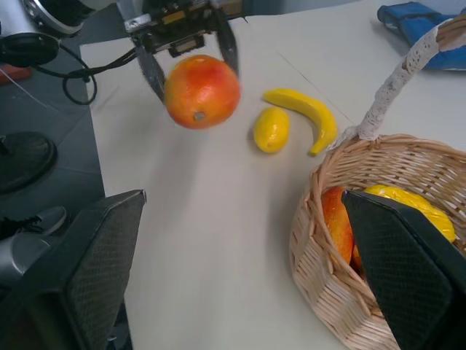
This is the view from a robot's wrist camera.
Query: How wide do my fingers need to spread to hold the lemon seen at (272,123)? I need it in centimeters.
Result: 4.9 centimeters
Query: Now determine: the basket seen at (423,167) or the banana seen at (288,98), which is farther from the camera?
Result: The banana
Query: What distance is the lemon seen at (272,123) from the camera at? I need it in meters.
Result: 0.396 meters
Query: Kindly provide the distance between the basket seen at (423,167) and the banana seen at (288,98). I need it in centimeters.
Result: 22.2 centimeters
